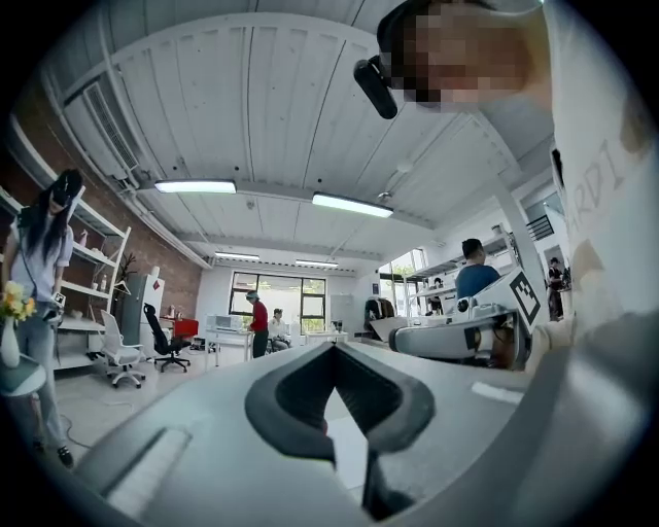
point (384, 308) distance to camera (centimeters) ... 567.3
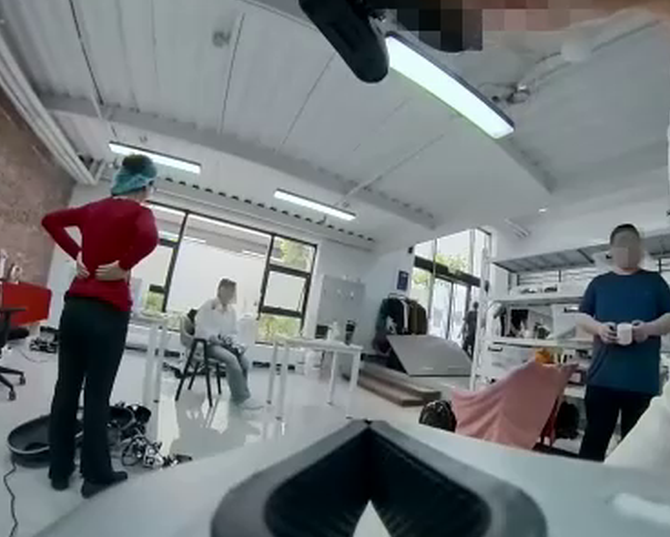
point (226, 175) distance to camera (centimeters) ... 403.3
